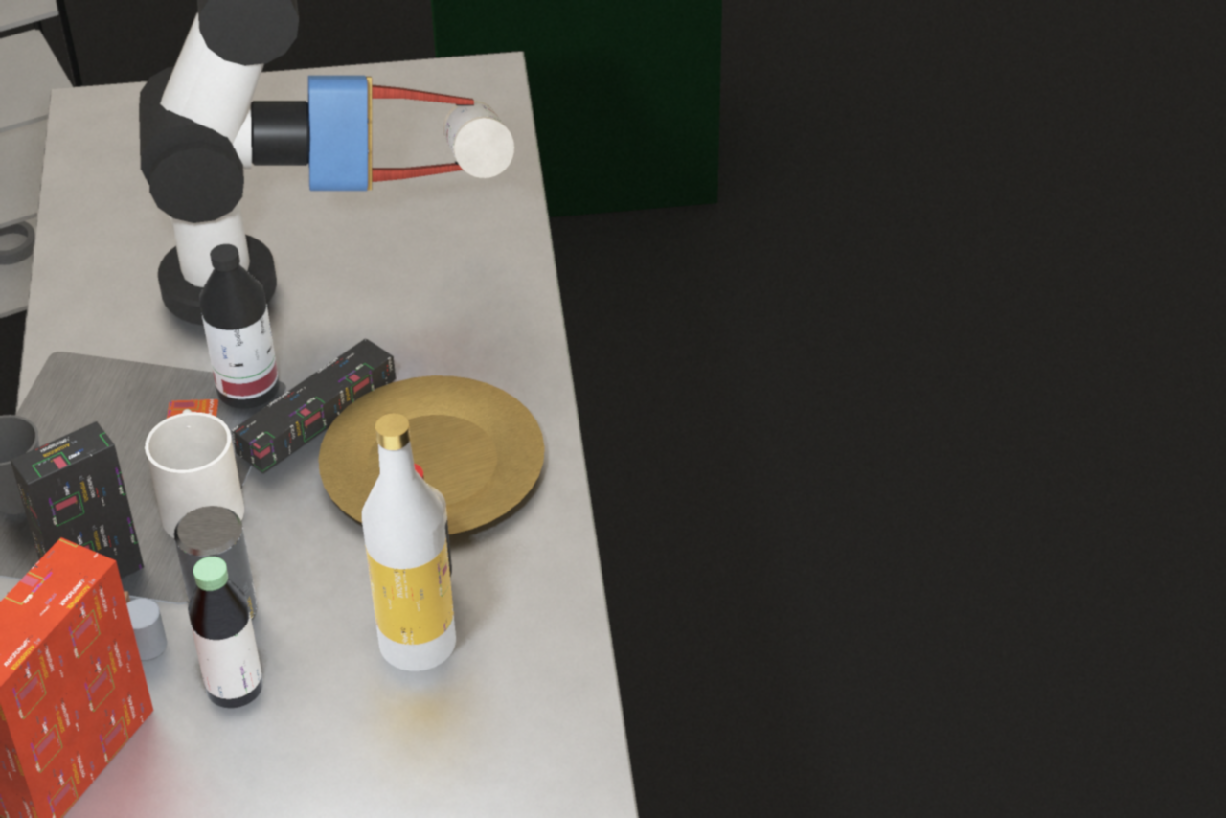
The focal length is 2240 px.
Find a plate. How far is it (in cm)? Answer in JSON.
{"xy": [448, 442], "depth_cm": 241.7}
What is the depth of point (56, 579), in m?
1.999
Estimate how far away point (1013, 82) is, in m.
4.323
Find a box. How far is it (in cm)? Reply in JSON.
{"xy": [79, 497], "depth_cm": 218.4}
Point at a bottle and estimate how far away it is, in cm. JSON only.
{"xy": [478, 140], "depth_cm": 241.5}
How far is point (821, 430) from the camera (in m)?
3.651
